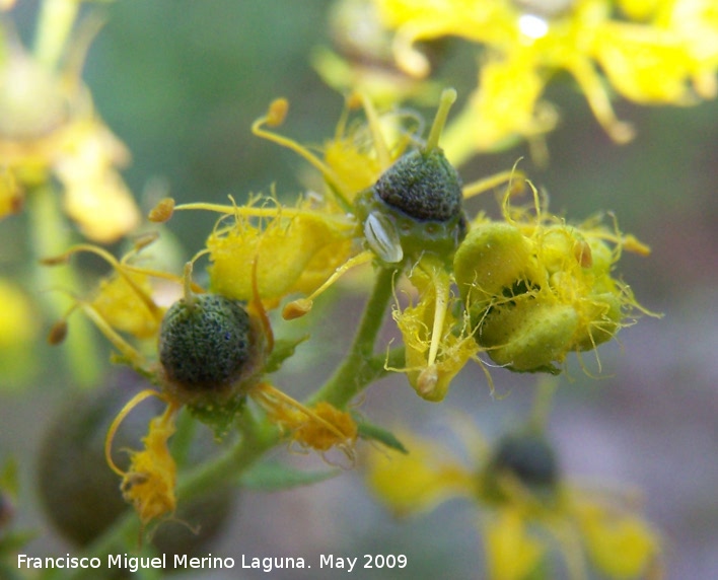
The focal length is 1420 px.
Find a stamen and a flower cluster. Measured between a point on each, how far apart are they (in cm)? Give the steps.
Stamen: pixel (115, 267), depth: about 5.6 cm
Flower cluster: pixel (313, 247), depth: about 5.4 cm
Gap in the image plane: about 0.8 cm
Depth gap = 5.6 - 5.4 = 0.2 cm
Distance = sqrt(gap in the image plane^2 + depth gap^2) = sqrt(0.8^2 + 0.2^2) = 0.8 cm
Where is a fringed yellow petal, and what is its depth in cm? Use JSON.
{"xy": [278, 254], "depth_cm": 5.3}
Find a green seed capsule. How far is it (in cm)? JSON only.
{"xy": [415, 203], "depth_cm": 5.2}
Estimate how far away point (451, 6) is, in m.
0.08
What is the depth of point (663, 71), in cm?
7.9
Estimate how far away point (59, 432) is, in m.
0.07
